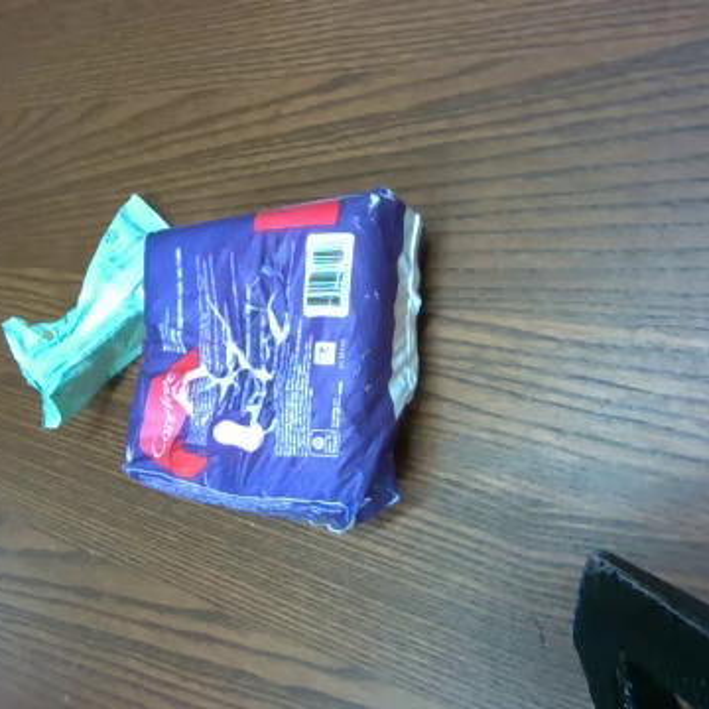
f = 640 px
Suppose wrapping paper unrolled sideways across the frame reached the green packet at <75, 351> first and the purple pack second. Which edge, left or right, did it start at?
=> left
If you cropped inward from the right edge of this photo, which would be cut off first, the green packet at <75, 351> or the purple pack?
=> the purple pack
